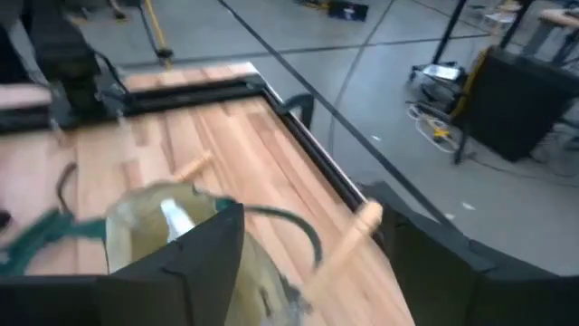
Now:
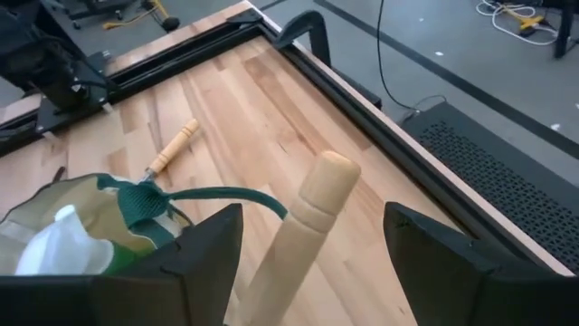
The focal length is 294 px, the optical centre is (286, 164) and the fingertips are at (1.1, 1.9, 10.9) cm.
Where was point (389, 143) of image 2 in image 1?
[355, 203]
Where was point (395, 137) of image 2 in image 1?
[361, 200]
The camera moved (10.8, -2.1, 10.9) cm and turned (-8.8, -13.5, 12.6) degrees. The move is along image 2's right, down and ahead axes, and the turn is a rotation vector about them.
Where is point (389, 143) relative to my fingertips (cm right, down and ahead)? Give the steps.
In image 1: (355, 203)
Lens distortion: small
Without the rotation = (355, 203) rotated by (8.8, 13.5, -12.6) degrees = (436, 134)
Parallax in x = 436 - 389 = 47 px
Pixels from centre = 436 - 286 = 150 px
Depth = (focal length · move right - pixels from centre · move ahead) / parallax = (294 · 10.8 - 150 · 10.9) / 47 = (3175.2 - 1635) / 47 = 1540.2 / 47 = 32.8 cm
Right of the camera = (x - centre x) · depth / focal length = (389 - 286) · 32.8 / 294 = 11.5 cm
Down from the camera = (y - centre y) · depth / focal length = (143 - 164) · 32.8 / 294 = -2.3 cm
Offset = (right, down, depth) - fingertips = (11.5, -2.3, 32.8) - (1.1, 1.9, 10.9) = (10.4, -4.2, 21.9) cm
Between the fingers? no
